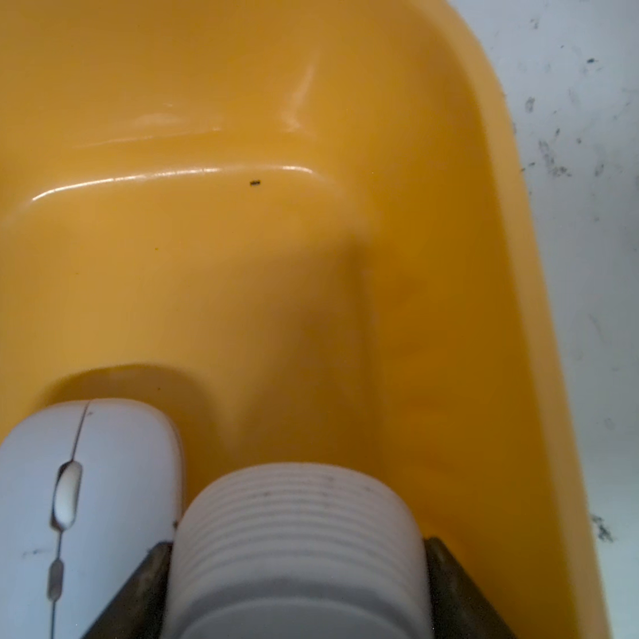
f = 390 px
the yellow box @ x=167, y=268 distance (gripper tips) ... 9.5 cm.
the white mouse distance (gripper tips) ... 4.9 cm.
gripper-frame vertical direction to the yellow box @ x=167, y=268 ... Up.
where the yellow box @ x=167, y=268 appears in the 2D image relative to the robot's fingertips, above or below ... Above.
